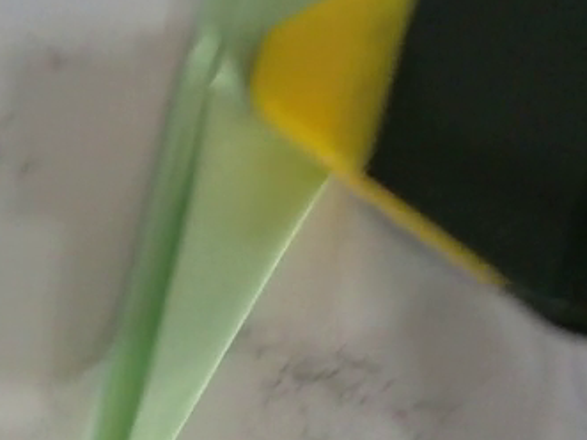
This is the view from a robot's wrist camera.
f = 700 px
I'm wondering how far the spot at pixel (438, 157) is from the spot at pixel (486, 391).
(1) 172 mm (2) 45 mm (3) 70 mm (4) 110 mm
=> 4
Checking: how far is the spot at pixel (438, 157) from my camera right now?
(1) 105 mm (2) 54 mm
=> 1
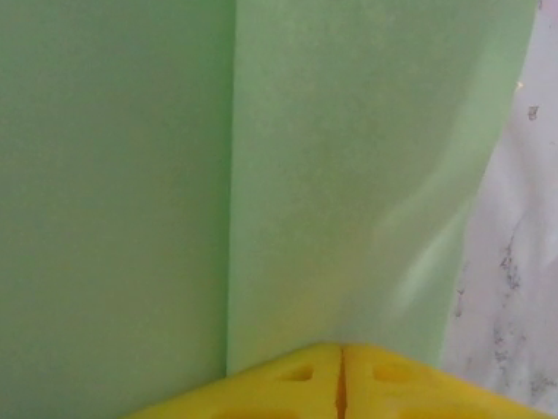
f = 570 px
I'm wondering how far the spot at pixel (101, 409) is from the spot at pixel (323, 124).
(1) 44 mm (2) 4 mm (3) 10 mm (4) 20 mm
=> 1
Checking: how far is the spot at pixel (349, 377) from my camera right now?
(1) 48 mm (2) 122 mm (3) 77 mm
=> 3
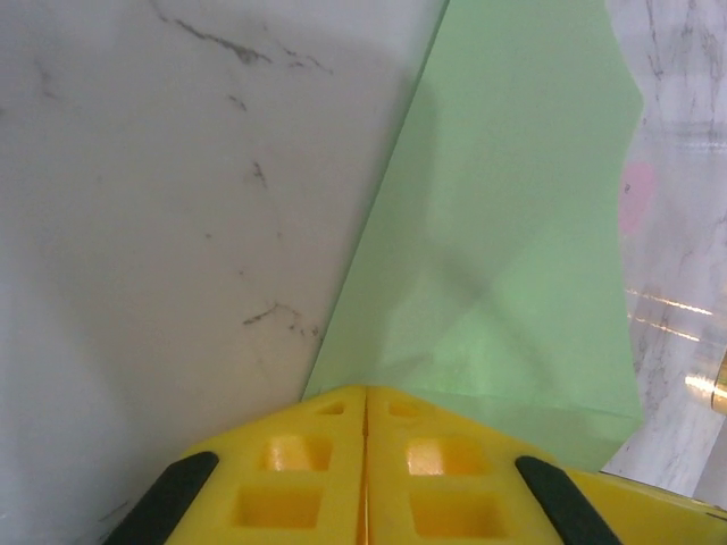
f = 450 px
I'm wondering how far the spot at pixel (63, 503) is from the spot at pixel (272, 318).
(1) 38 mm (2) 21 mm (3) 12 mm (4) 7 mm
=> 1
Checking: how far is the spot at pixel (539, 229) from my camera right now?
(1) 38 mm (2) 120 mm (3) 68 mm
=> 2
